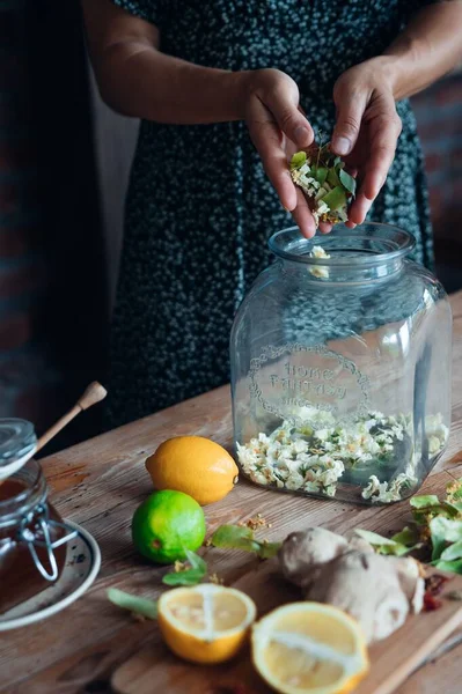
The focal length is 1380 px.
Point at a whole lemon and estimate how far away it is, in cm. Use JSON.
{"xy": [193, 467], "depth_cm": 106.8}
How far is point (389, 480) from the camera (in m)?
1.087
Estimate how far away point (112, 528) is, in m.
1.063
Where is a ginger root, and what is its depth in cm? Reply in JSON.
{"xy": [353, 578], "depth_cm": 88.2}
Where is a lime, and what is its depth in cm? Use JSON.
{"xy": [168, 526], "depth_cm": 99.1}
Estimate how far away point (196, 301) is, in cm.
149.3
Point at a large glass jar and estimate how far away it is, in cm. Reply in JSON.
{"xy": [342, 367], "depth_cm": 110.4}
